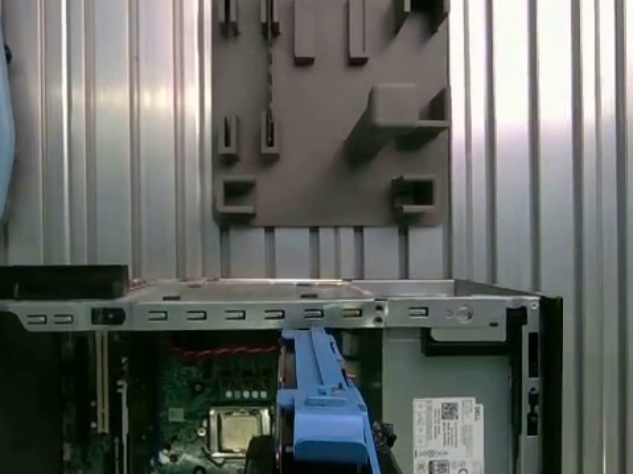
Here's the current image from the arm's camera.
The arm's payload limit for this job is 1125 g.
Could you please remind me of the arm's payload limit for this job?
The arm's payload limit for this job is 1125 g.

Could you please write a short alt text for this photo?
An open computer case lies on a ribbed metal surface near a grey fixture plate.

Next, the distance between the grey box at pixel (447, 417) and the point at pixel (323, 411). In mm, please. Just the number.
199

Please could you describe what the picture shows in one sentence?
The picture looks down on an opened computer with a green circuit board inside, a blue part in front of it, and a grey plate with raised holders on the ribbed metal surface beyond.

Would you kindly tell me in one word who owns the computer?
Unknown

Please report the distance between the lens and the point at pixel (323, 411). In mm, please. Just the number.
139

